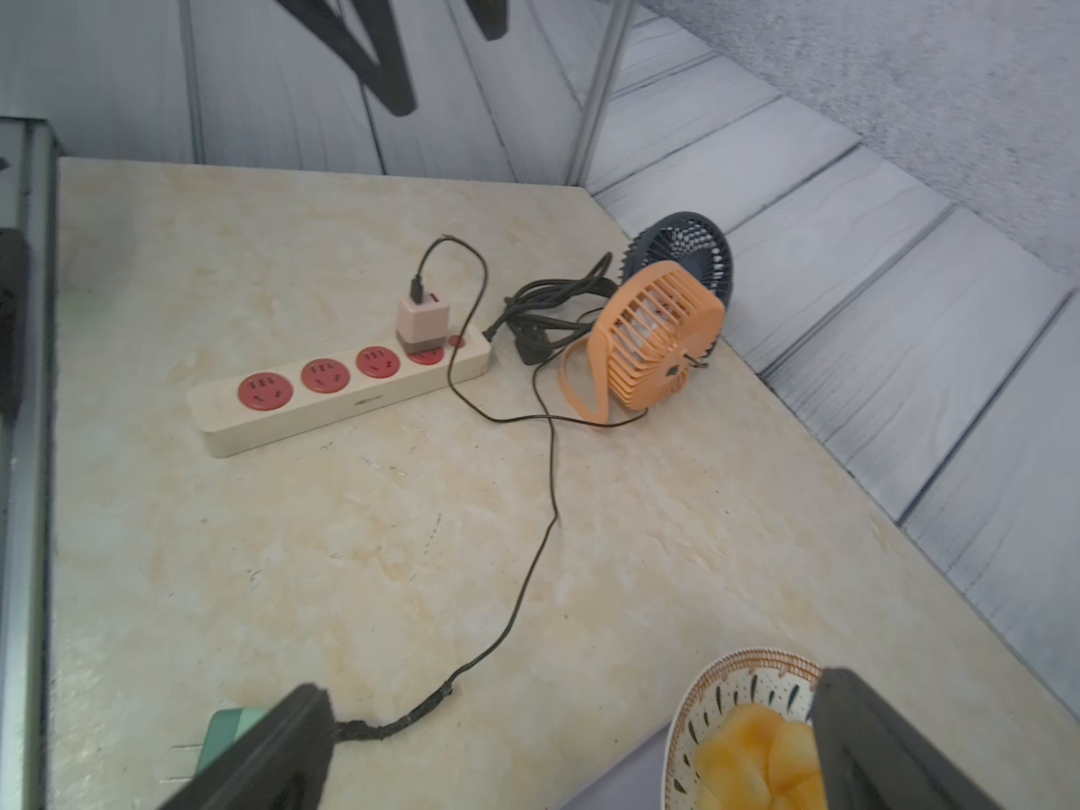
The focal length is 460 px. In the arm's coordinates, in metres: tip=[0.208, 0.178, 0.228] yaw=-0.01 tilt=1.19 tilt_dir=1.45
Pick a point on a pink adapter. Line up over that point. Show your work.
Pink adapter: pixel (421, 322)
Going straight down, the gripper lands at: (449, 794)
Error right in the image: about -0.076 m
Error up in the image: about 0.296 m
Image right, in the arm's axes = (cos(yaw), sin(yaw)) = (cos(-0.01), sin(-0.01)) = (1.000, -0.010)
Image up, in the arm's axes = (-sin(yaw), cos(yaw)) = (0.010, 1.000)
Move = error right * image right + error up * image up = -0.076 * (1.000, -0.010) + 0.296 * (0.010, 1.000) = (-0.073, 0.297) m
Target = tip + move = (0.208, 0.178) + (-0.073, 0.297) = (0.135, 0.475) m
Distance to move = sqrt((-0.073)^2 + 0.297^2) = 0.306 m
Lined up before moving (within 0.02 m)? 0.306 >= 0.02, so no
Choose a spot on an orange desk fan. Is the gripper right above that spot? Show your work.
Orange desk fan: pixel (658, 335)
Going straight down, the gripper lands at: (449, 794)
Error right in the image: about 0.125 m
Error up in the image: about 0.297 m
Image right, in the arm's axes = (cos(yaw), sin(yaw)) = (cos(-0.01), sin(-0.01)) = (1.000, -0.010)
Image up, in the arm's axes = (-sin(yaw), cos(yaw)) = (0.010, 1.000)
Move = error right * image right + error up * image up = 0.125 * (1.000, -0.010) + 0.297 * (0.010, 1.000) = (0.128, 0.296) m
Target = tip + move = (0.208, 0.178) + (0.128, 0.296) = (0.336, 0.474) m
Distance to move = sqrt(0.128^2 + 0.296^2) = 0.322 m
Lined up (within 0.02 m)? 0.322 >= 0.02, so no
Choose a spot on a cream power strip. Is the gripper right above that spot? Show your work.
Cream power strip: pixel (326, 412)
Going straight down, the gripper lands at: (449, 794)
Error right in the image: about -0.135 m
Error up in the image: about 0.227 m
Image right, in the arm's axes = (cos(yaw), sin(yaw)) = (cos(-0.01), sin(-0.01)) = (1.000, -0.010)
Image up, in the arm's axes = (-sin(yaw), cos(yaw)) = (0.010, 1.000)
Move = error right * image right + error up * image up = -0.135 * (1.000, -0.010) + 0.227 * (0.010, 1.000) = (-0.133, 0.228) m
Target = tip + move = (0.208, 0.178) + (-0.133, 0.228) = (0.075, 0.406) m
Distance to move = sqrt((-0.133)^2 + 0.228^2) = 0.264 m
Lined up (within 0.02 m)? 0.264 >= 0.02, so no
